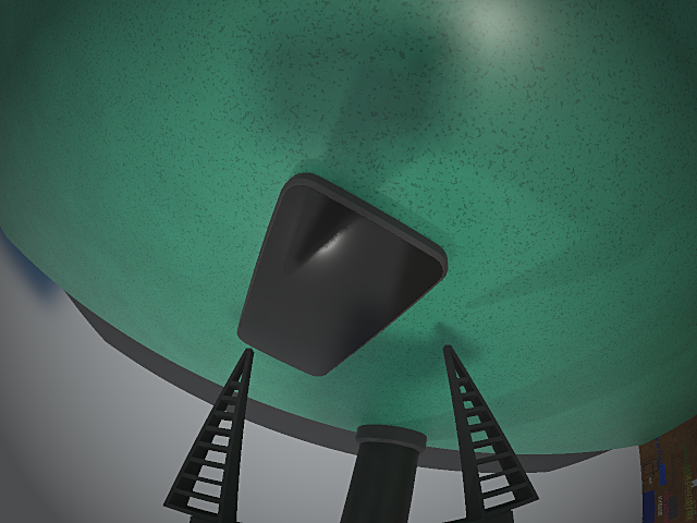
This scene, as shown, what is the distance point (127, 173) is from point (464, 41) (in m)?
0.174

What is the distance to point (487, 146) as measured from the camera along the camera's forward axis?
8.0 centimetres

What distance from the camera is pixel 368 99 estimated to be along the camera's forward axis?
8.0 cm

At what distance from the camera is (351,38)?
6.7cm

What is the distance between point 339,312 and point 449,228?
0.069 m

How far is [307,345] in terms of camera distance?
175 mm

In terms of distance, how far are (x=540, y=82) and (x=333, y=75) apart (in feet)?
0.214

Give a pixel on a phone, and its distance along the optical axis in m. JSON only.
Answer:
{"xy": [332, 276], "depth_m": 0.126}

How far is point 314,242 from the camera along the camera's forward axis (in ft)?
0.377

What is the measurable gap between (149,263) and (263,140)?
0.499 feet

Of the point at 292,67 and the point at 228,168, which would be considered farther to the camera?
the point at 228,168

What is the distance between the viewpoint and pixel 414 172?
93 millimetres

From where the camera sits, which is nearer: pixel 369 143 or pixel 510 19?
pixel 510 19

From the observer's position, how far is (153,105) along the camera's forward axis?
9.4cm

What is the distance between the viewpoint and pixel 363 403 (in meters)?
0.248

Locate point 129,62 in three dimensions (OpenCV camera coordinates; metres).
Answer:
(-0.100, -0.091, 0.079)

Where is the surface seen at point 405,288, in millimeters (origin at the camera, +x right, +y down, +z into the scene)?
(24, 11, 120)

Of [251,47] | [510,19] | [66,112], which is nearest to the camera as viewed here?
[510,19]
